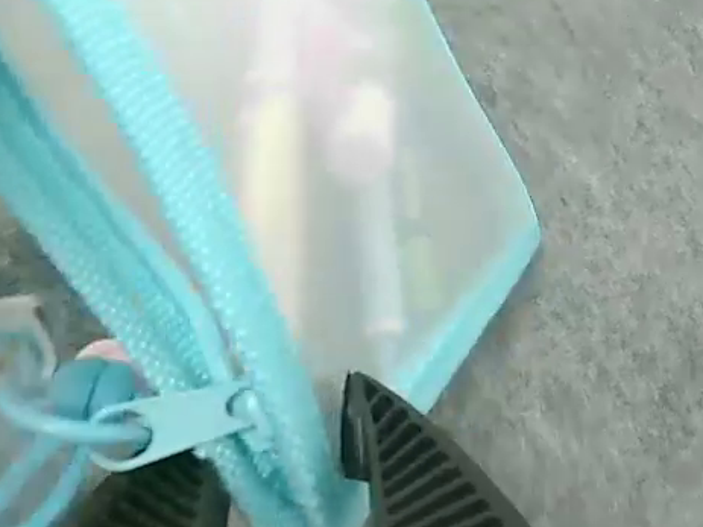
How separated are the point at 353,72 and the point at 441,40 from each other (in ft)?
0.18

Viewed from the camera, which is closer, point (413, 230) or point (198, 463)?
point (198, 463)

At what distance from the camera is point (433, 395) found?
218mm

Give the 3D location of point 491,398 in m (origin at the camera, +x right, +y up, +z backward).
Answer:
(0.049, -0.047, -0.236)

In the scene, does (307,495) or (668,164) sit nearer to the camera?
(307,495)

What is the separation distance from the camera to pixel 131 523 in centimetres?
9.2

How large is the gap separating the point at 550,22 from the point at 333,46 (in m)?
0.11

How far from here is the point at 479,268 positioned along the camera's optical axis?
0.797ft

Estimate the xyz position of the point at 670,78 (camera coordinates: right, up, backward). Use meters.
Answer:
(0.149, 0.086, -0.325)

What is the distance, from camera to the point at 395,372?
0.21 m

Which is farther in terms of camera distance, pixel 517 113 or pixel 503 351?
pixel 517 113

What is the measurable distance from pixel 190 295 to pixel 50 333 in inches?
4.52

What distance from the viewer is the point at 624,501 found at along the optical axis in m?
0.24

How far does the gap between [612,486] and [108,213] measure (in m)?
0.20

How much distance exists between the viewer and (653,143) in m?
0.31

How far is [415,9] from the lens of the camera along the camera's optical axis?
293 millimetres

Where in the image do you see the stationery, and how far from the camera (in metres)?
[307, 157], 0.235 metres

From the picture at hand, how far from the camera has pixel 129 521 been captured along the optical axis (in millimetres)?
92
